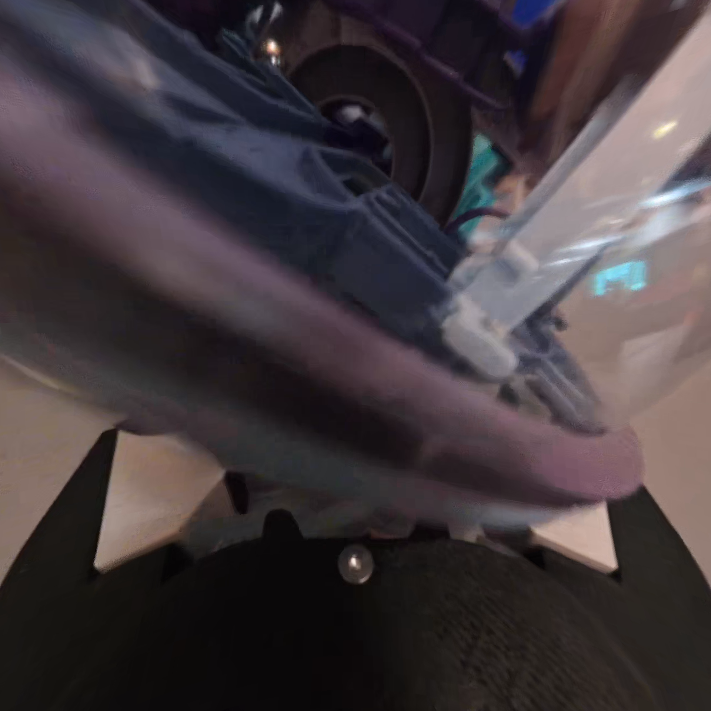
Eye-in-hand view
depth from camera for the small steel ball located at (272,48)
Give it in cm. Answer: The camera is 6.7 centimetres from the small steel ball located at (272,48).
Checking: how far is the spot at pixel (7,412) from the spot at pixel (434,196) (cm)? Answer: They're about 19.1 centimetres apart.
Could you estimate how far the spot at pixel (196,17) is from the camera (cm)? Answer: Depth: 6.1 centimetres.
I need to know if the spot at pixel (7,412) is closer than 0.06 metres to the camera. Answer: No
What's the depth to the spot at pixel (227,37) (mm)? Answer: The camera is 63 millimetres from the spot at pixel (227,37).
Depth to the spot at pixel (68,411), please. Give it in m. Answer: 0.132 metres or so.
